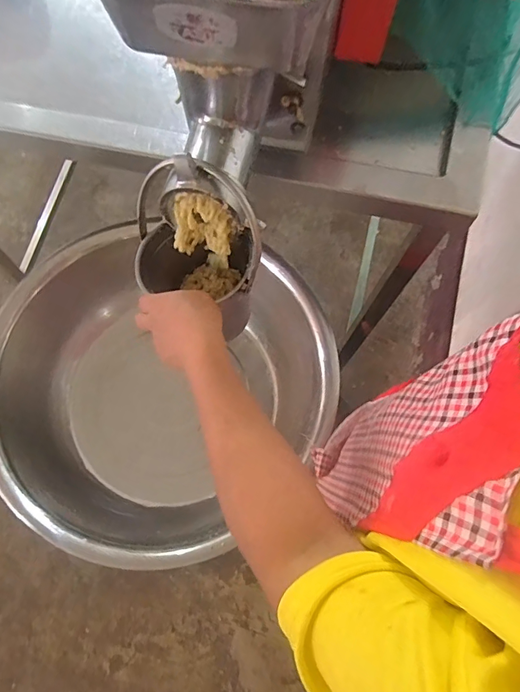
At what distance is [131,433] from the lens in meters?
0.829

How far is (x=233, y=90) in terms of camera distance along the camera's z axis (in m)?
0.420

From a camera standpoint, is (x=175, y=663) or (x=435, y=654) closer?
(x=435, y=654)

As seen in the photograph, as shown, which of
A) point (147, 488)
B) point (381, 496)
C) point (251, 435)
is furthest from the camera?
point (147, 488)

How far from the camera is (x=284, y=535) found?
0.874 feet

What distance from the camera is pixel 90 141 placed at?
60.8 centimetres

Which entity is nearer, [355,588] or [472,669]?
[472,669]

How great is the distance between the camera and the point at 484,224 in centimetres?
116.4

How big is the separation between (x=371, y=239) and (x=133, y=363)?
701 mm

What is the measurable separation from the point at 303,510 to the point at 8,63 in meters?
0.876

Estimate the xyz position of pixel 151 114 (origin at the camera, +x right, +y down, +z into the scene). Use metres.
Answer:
(-0.169, -0.346, 0.662)

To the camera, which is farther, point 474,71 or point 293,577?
point 474,71

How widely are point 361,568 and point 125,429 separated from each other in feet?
2.264

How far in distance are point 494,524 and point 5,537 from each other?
1.357 m

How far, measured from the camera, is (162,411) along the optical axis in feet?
2.851

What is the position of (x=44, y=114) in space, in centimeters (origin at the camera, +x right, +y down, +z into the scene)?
(-32.1, -33.6, 62.6)

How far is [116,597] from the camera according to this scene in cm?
109.4

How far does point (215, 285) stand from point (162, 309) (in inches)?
5.64

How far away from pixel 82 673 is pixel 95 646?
0.078 meters

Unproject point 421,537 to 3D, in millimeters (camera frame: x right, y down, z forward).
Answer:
(87, 106, 221)

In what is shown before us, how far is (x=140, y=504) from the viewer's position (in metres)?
0.750

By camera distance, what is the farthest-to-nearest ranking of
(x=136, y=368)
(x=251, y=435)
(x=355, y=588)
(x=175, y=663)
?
1. (x=175, y=663)
2. (x=136, y=368)
3. (x=251, y=435)
4. (x=355, y=588)

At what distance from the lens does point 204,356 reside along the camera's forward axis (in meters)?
0.368
